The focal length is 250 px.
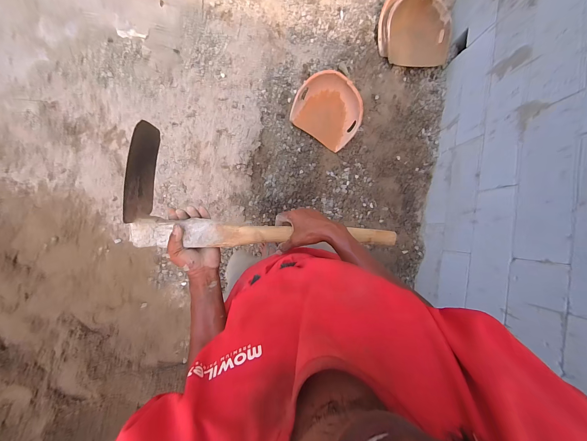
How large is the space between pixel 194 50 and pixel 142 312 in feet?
4.70

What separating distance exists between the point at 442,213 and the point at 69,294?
2.06 metres

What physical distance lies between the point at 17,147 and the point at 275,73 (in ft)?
4.50

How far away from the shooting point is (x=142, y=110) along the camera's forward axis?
49.10 inches

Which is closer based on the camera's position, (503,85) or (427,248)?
(503,85)

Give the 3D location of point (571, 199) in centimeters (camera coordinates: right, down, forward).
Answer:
(92.2, -7.0, 83.5)

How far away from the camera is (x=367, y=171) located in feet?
5.05

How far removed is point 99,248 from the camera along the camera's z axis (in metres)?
1.33

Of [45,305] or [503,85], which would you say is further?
[45,305]

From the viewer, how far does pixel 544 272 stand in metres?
0.90

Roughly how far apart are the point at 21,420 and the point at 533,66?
2762mm

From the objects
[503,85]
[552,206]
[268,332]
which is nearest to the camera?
[268,332]

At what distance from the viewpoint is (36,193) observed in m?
1.28

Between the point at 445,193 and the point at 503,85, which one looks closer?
the point at 503,85

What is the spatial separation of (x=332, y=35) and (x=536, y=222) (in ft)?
4.79

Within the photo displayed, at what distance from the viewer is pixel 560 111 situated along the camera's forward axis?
884mm

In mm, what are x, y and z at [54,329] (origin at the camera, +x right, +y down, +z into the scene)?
(-1224, 557, 1288)

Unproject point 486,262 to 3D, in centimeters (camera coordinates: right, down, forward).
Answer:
(86.9, 19.1, 113.4)

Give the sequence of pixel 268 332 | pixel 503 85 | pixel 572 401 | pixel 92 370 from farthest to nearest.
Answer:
1. pixel 92 370
2. pixel 503 85
3. pixel 268 332
4. pixel 572 401

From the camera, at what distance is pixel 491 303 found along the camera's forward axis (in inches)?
42.10

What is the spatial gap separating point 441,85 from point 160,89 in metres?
1.62

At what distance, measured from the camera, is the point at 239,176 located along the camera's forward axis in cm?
131.7

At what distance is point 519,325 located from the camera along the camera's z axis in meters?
0.94
